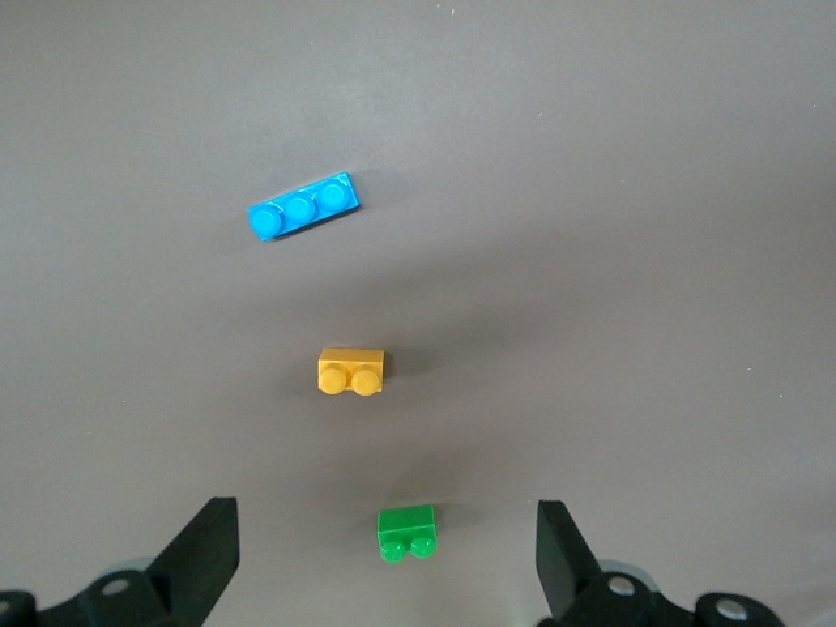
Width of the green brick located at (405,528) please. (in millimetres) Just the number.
61
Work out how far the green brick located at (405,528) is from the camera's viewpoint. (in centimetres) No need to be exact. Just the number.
54
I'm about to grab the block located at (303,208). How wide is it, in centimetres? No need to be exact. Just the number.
3
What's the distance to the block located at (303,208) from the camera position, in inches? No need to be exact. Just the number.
17
